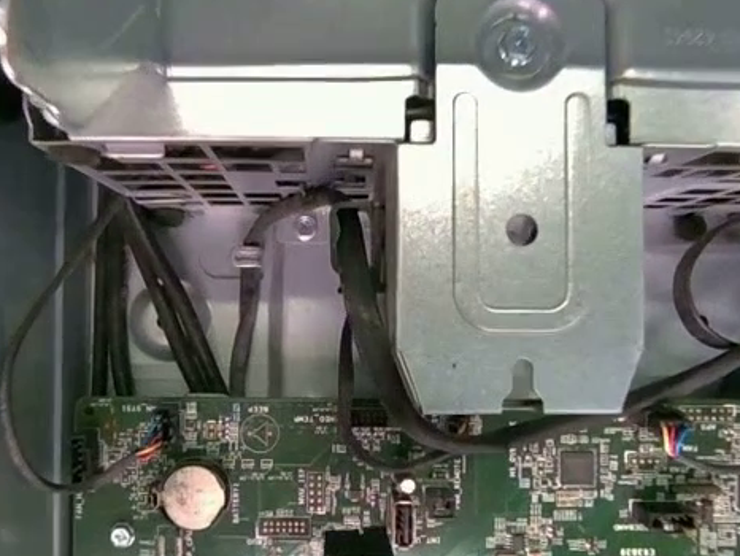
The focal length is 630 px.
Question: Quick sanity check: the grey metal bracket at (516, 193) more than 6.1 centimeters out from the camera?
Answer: Yes.

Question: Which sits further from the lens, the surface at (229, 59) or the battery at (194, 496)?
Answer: The battery at (194, 496) is further.

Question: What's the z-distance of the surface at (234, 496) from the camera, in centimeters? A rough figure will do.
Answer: 20 centimeters, roughly.

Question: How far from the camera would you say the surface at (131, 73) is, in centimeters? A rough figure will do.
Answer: About 10 centimeters from the camera.

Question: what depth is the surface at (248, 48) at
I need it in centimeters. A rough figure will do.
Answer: 12 centimeters from the camera.

